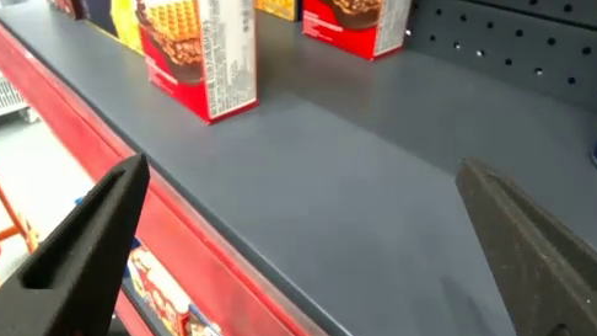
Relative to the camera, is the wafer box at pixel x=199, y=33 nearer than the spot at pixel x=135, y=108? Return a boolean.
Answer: true
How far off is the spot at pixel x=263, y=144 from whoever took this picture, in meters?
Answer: 0.279 m
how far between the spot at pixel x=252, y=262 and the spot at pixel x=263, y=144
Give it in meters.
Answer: 0.098 m
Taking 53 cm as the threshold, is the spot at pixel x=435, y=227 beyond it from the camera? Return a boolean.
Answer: false
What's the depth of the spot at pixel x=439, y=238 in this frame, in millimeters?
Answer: 221 mm
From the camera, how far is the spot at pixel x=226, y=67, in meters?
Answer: 0.279 m
